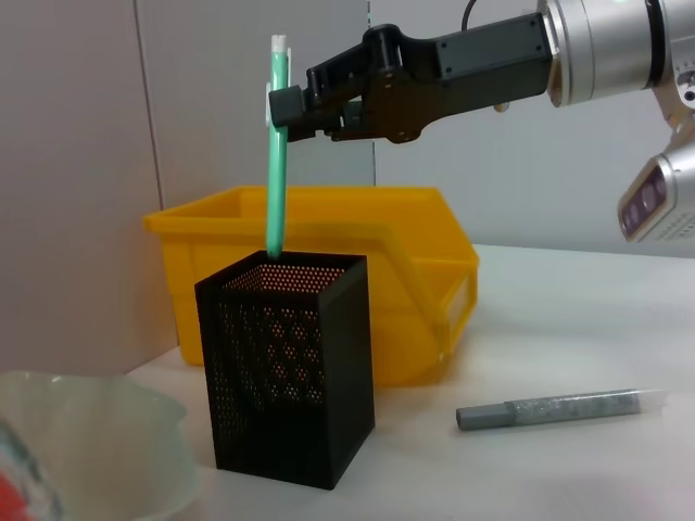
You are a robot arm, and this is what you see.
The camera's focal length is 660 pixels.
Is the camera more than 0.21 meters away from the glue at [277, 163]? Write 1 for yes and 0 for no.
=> 1
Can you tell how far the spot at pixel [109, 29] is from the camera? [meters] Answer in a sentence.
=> The depth at the spot at pixel [109, 29] is 0.474 meters.
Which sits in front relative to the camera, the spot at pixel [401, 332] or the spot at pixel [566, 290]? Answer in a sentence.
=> The nearer to the camera, of the spot at pixel [401, 332] and the spot at pixel [566, 290], is the spot at pixel [401, 332].
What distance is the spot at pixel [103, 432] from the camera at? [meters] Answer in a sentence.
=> In camera coordinates, the spot at pixel [103, 432] has a depth of 0.354 meters.
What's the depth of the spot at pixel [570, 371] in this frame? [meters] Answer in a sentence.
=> Looking through the camera, the spot at pixel [570, 371] is about 0.477 meters away.
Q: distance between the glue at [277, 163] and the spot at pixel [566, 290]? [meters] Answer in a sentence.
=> A straight line from the glue at [277, 163] to the spot at pixel [566, 290] would be 0.382 meters long.
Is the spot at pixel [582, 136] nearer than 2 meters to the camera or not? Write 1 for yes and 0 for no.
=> 1
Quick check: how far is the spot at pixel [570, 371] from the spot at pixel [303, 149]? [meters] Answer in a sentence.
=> Measured in 3D, the distance from the spot at pixel [570, 371] to the spot at pixel [303, 149] is 0.379 meters.
